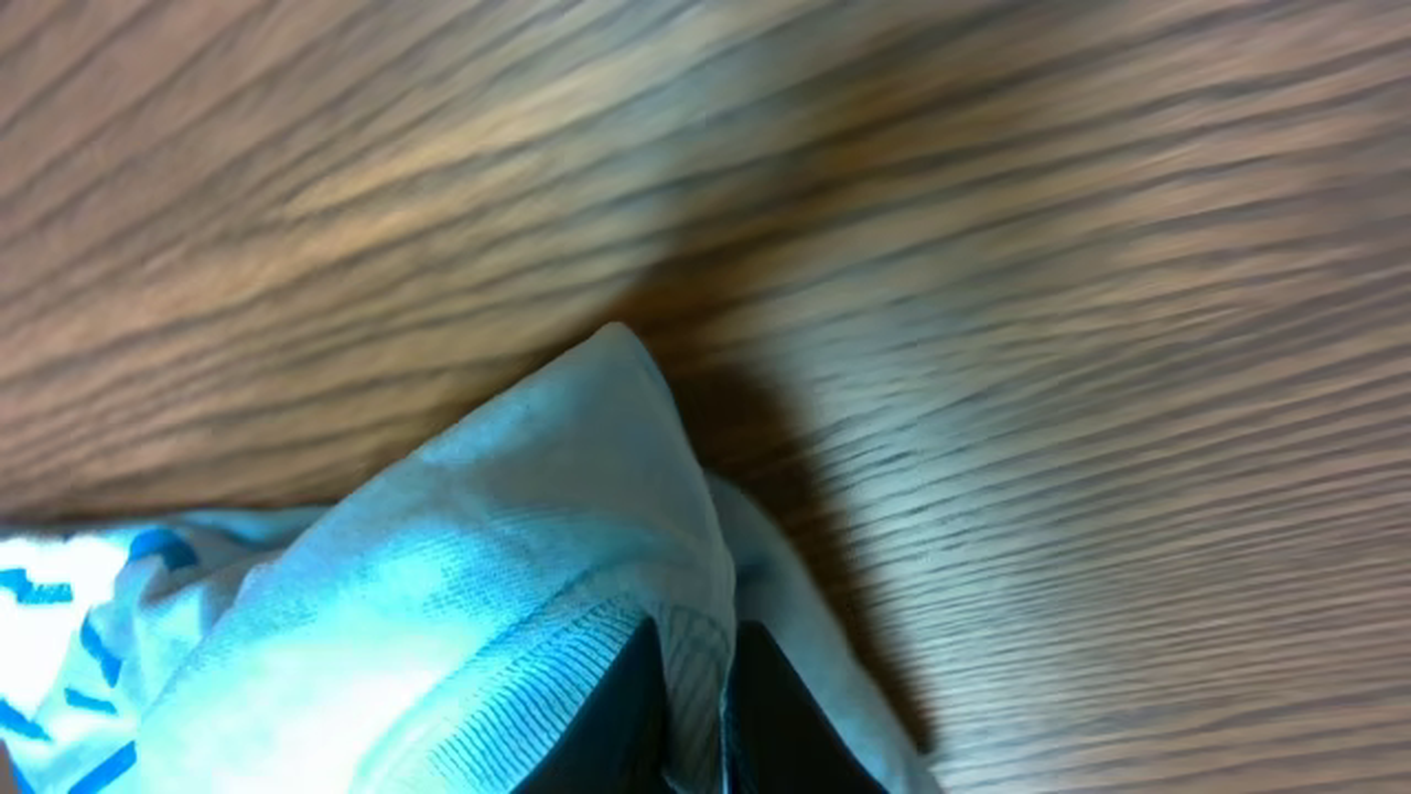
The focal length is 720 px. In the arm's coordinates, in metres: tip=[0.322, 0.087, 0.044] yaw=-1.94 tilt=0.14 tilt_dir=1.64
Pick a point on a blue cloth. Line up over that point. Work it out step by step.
Blue cloth: at (360, 647)
Going straight down, the gripper lands at: (733, 447)
Gap right in the image ≈ -0.056 m
Gap up in the image ≈ -0.014 m
Image right, in the arm's axes = (cos(yaw), sin(yaw)) = (cos(-1.94), sin(-1.94)) = (-0.361, -0.933)
Image up, in the arm's axes = (-sin(yaw), cos(yaw)) = (0.933, -0.361)
Move = gap right · image right + gap up · image up = -0.056 · (-0.361, -0.933) + (-0.014) · (0.933, -0.361) = (0.007, 0.057) m
New position = tip + move = (0.322, 0.087) + (0.007, 0.057) = (0.329, 0.144) m
Distance to move = √(0.007² + 0.057²) = 0.057 m
Lined up before moving (within 0.02 m)? 0.057 ≥ 0.02, so no
